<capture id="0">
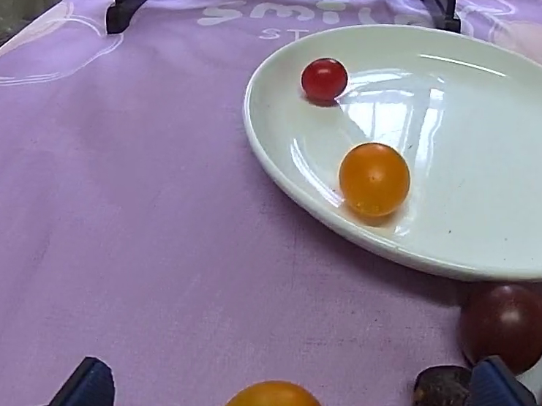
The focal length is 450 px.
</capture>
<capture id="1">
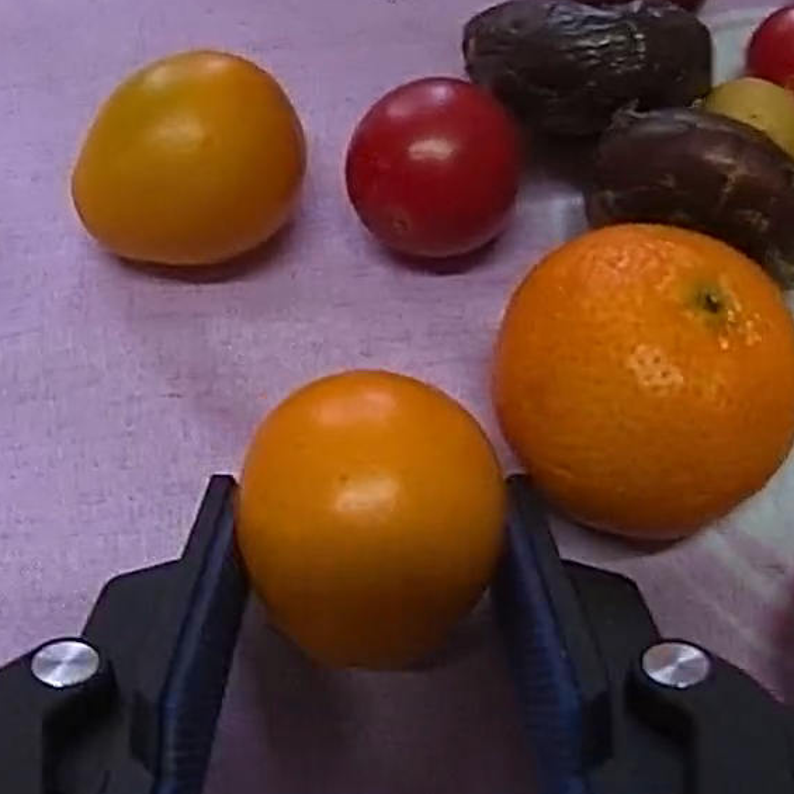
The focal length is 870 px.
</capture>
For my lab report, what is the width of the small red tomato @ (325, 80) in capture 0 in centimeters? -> It measures about 3.1 cm.
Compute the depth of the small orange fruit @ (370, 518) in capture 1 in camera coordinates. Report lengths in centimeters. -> Roughly 9.7 cm.
